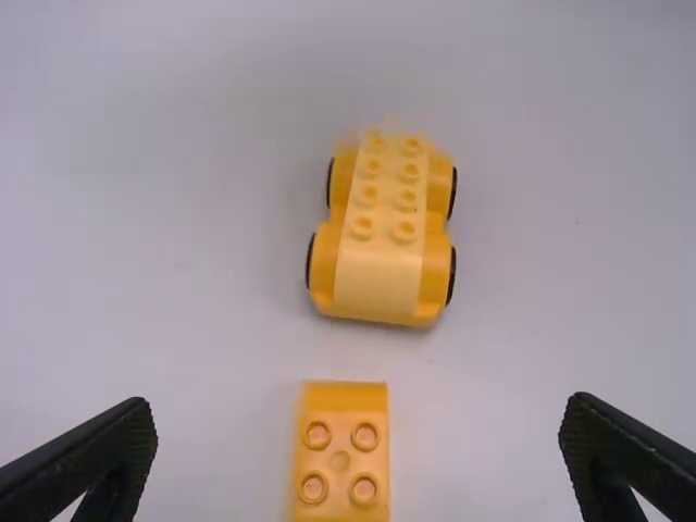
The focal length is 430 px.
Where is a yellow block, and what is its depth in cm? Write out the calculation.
Position in the image: (340, 452)
Edges: (294, 451), (388, 451)
Apparent size = 388 - 294 = 94 px
True size ≈ 3.0 cm
Depth = focal length · true size / apparent size = 430 · 3.0 / 94 = 13.7 cm
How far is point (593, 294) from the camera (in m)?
0.193
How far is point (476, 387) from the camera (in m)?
0.169
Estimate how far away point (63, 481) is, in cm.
6.6
